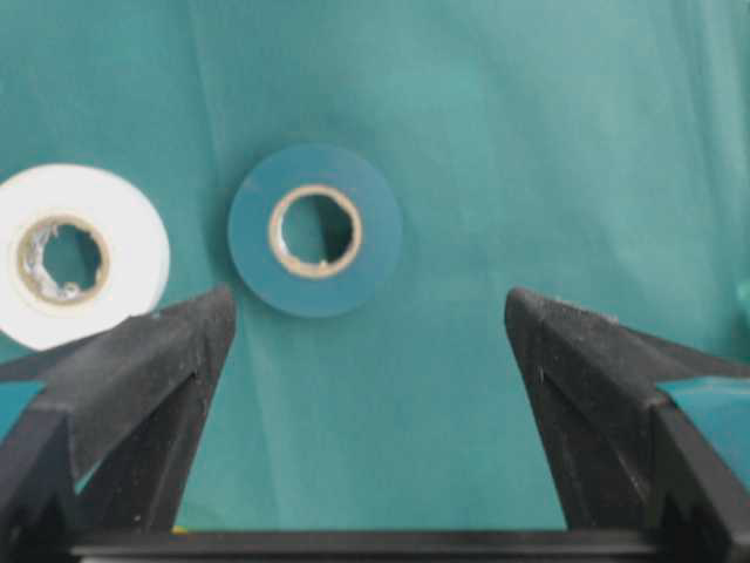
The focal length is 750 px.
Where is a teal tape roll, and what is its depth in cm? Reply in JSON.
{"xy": [300, 287], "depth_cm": 31.0}
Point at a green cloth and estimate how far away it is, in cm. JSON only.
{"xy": [558, 143], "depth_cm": 32.4}
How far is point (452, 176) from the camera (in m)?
0.324
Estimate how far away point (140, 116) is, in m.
0.317
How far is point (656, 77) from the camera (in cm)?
32.2
